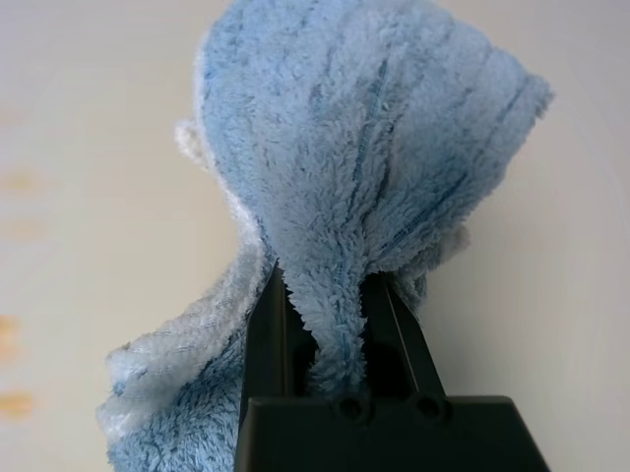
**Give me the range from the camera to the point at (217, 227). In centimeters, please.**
Somewhere near 22.1 cm.

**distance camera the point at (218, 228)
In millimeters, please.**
Maybe 221 mm.

